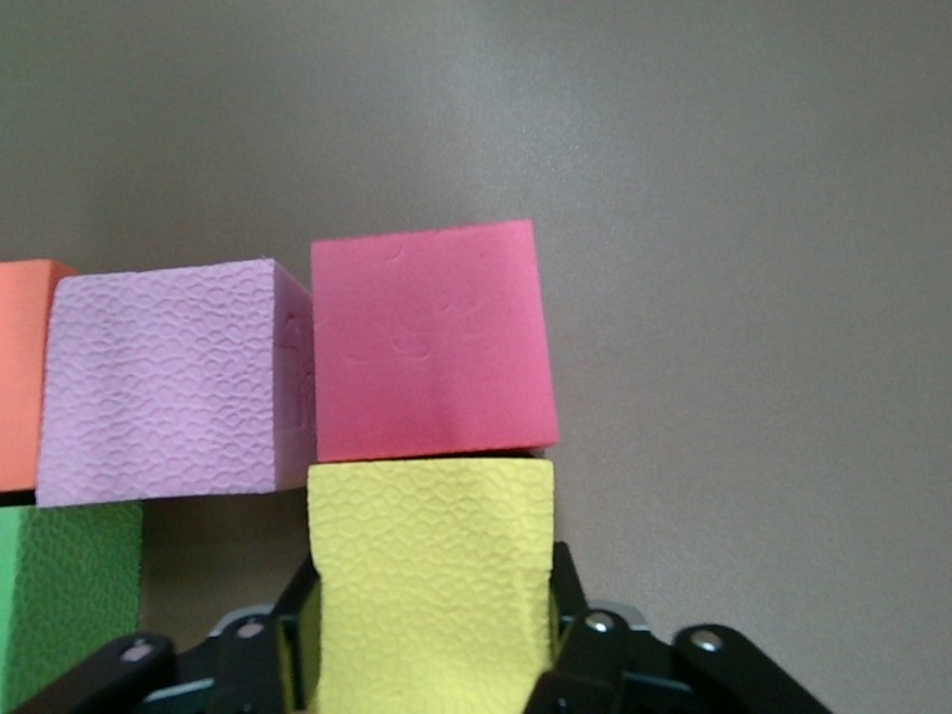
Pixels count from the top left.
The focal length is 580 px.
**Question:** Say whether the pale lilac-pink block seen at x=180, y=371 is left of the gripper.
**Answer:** Yes.

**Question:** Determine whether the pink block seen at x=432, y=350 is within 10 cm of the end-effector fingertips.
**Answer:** Yes.

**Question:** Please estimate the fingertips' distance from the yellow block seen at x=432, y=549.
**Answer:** 2.9 cm.

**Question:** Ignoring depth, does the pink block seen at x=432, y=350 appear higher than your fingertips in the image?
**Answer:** Yes.

